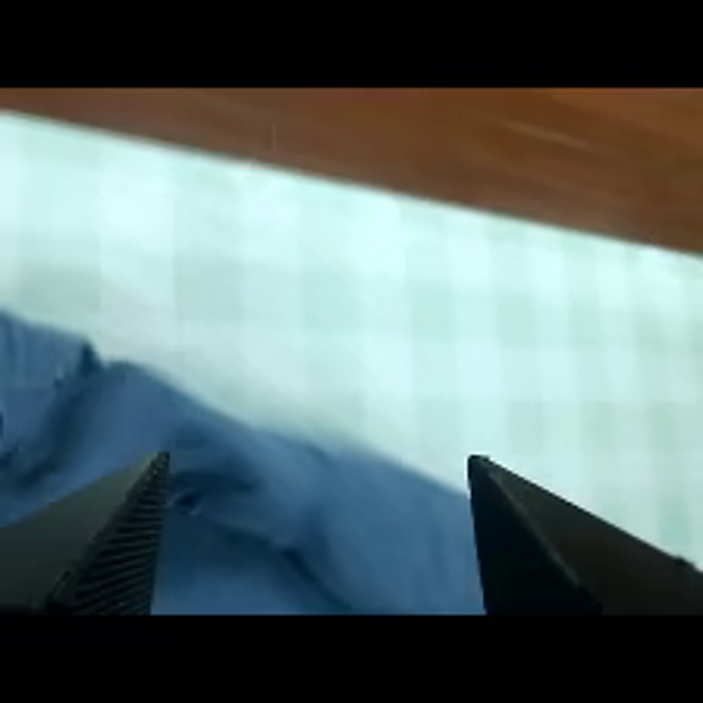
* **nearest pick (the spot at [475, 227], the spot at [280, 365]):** The spot at [280, 365]
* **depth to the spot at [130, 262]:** 15.0 in
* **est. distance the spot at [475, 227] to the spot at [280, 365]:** 7.5 in
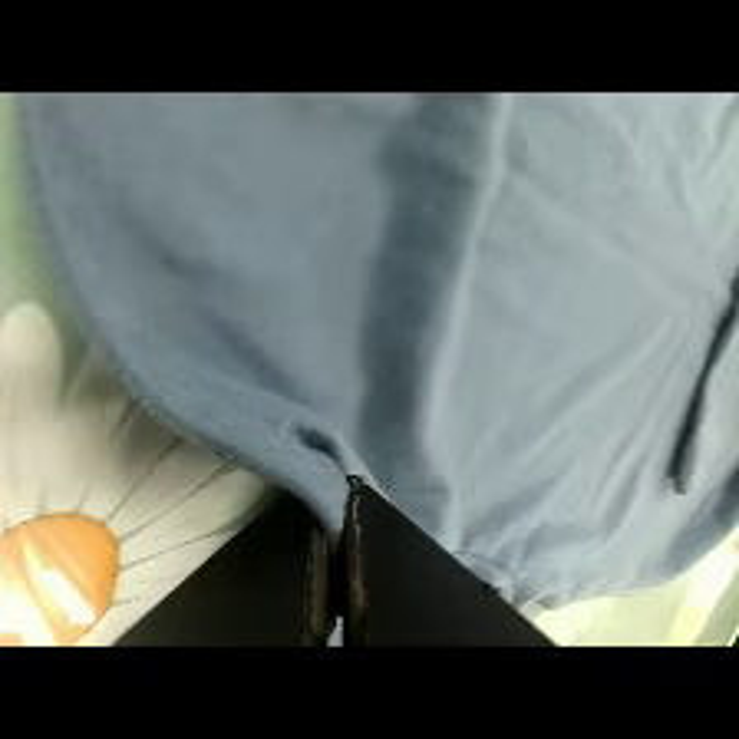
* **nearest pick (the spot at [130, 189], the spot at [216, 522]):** The spot at [130, 189]
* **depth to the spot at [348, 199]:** 7.2 in
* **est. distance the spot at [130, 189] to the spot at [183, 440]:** 2.2 in
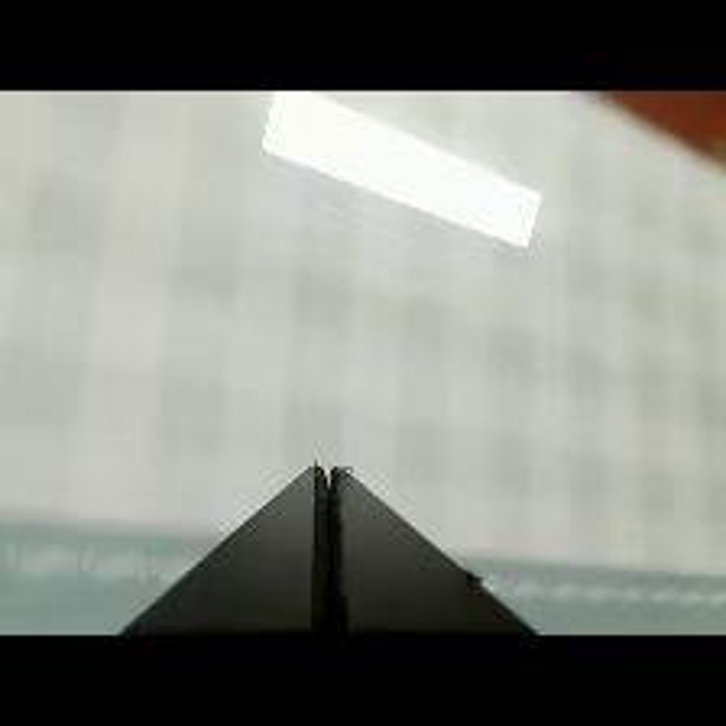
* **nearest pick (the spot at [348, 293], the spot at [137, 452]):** The spot at [137, 452]
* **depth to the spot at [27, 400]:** 14.2 in
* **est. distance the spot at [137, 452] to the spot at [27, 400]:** 2.3 in
